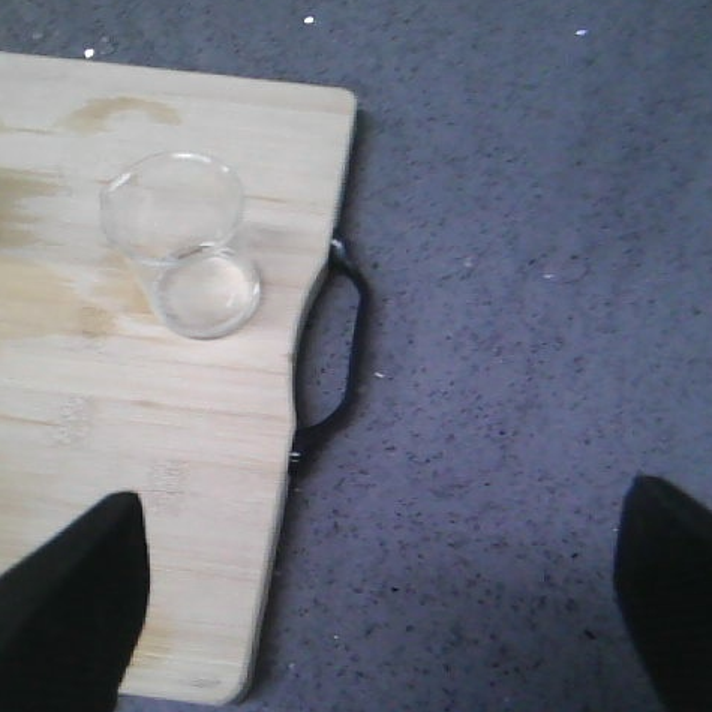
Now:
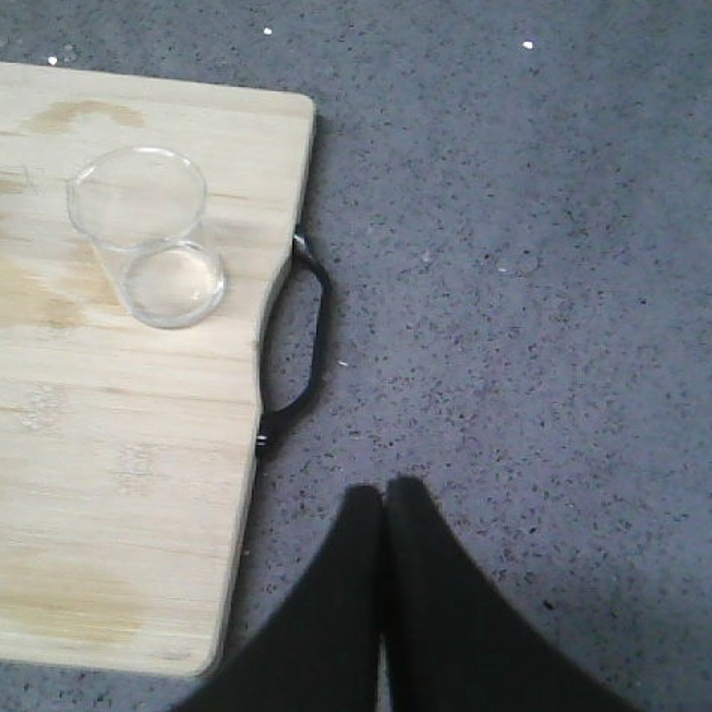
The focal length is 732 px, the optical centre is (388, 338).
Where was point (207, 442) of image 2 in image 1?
[239, 459]
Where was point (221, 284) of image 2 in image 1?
[256, 292]
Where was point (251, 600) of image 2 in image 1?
[281, 623]
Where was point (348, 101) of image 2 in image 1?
[391, 94]
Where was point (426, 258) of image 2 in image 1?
[468, 263]
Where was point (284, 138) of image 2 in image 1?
[321, 137]
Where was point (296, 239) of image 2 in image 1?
[333, 243]
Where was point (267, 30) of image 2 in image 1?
[308, 19]
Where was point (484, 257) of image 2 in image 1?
[529, 262]
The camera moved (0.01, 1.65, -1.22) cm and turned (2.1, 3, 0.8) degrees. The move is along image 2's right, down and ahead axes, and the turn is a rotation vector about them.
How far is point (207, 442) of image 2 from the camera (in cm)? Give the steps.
Match in image 1: (239, 459)
Lens distortion: small
Without the rotation = (239, 459) rotated by (-2.1, -3, -0.8) degrees = (199, 491)
Shift in y = 491 - 442 = 49 px
Pixels from centre = 491 - 338 = 153 px
Depth = (focal length * move down - pixels from centre * move ahead) / shift = (732 * 1.65 - 153 * (-1.22)) / 49 = (1207.8 - (-186.66)) / 49 = 1394.46 / 49 = 28.5 cm
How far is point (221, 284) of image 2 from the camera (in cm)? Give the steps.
Match in image 1: (256, 292)
Lens distortion: small
Without the rotation = (256, 292) rotated by (-2.1, -3, -0.8) degrees = (216, 321)
Shift in y = 321 - 284 = 37 px
Pixels from centre = 321 - 338 = -17 px
Depth = (focal length * move down - pixels from centre * move ahead) / shift = (732 * 1.65 - (-17) * (-1.22)) / 37 = (1207.8 - 20.74) / 37 = 1187.06 / 37 = 32.1 cm
